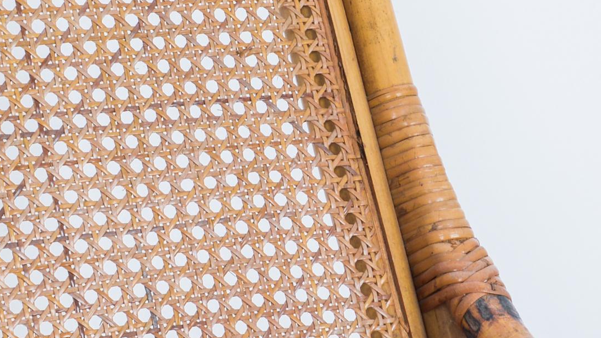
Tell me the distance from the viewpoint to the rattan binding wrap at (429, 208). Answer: 97.9cm
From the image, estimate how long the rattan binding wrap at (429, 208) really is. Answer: 12.7cm
